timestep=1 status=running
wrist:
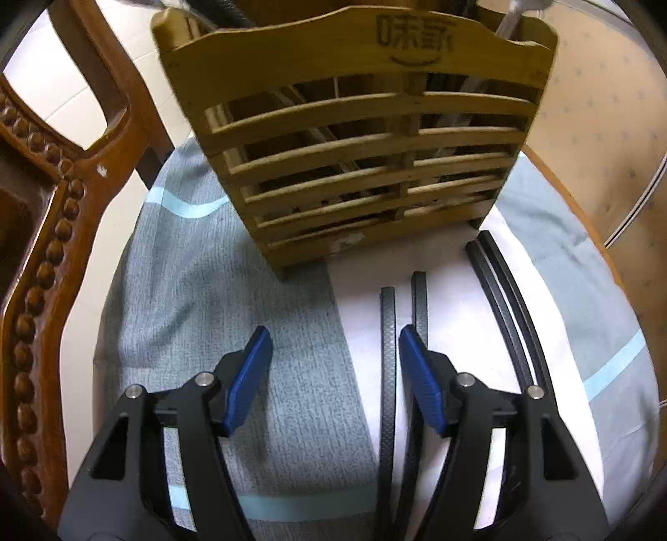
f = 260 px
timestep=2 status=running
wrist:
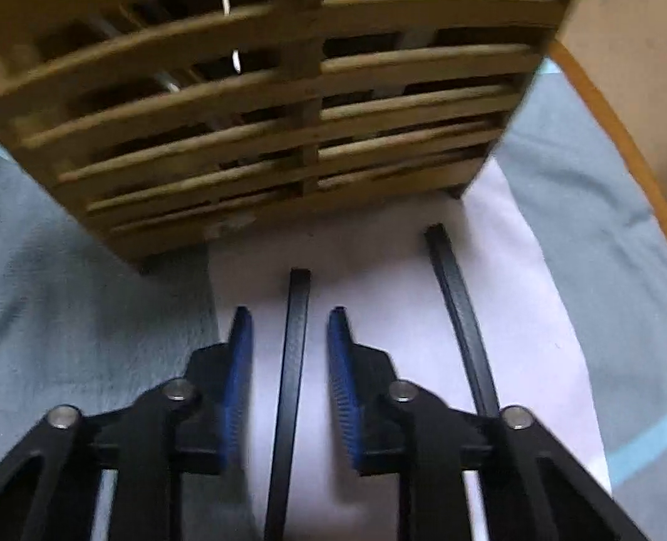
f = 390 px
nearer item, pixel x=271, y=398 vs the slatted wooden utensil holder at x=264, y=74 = The slatted wooden utensil holder at x=264, y=74
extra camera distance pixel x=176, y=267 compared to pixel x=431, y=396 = 0.048 metres
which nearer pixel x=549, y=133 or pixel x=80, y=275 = Pixel x=80, y=275
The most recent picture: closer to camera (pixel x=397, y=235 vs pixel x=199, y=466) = Pixel x=199, y=466
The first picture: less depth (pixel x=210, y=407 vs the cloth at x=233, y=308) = Pixel x=210, y=407
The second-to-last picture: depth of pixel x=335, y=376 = 0.113 metres
